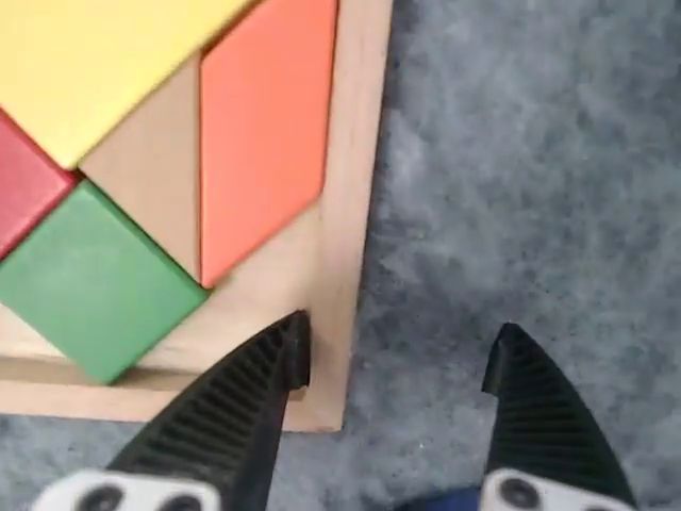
Estimate the distance between the camera and the tray near [356, 160]. In inches, please. Just the number.

3.9

Checking: how far is point [178, 409] from my camera right now (inches)? Just the number.

3.6

Find out if point [404, 36] is farther than 2 inches from the camera
Yes or no?

yes

